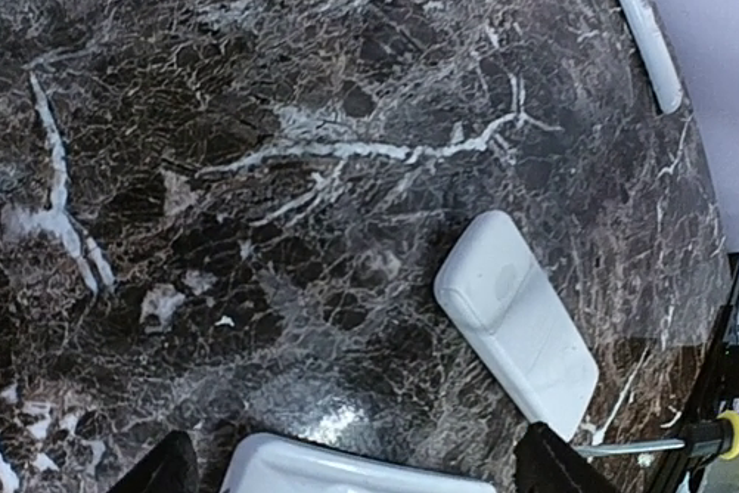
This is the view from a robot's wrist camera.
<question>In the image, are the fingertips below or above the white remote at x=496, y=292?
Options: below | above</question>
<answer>below</answer>
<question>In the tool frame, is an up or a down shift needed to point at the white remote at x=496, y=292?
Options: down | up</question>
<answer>down</answer>
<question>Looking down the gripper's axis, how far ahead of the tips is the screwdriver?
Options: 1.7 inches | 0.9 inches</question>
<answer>0.9 inches</answer>
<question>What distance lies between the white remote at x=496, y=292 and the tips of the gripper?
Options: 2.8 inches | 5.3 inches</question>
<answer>5.3 inches</answer>
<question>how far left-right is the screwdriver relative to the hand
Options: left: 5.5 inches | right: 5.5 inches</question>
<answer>right: 5.5 inches</answer>
